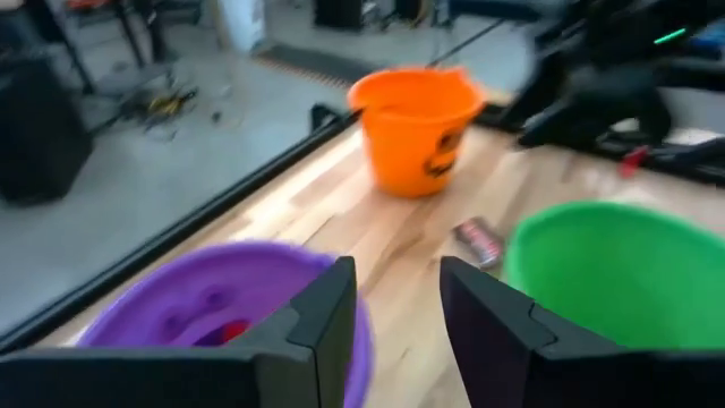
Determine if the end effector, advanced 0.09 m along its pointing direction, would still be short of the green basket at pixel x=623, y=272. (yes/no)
yes
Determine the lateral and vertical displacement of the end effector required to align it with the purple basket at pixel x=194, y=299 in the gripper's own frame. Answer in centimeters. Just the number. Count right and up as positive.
[-13.6, -9.9]
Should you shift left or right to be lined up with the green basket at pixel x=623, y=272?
right
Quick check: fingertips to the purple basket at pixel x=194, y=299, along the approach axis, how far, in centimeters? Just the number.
13.0
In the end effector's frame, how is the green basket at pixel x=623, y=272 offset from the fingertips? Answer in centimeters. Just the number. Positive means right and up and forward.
[20.2, -9.8, 16.8]
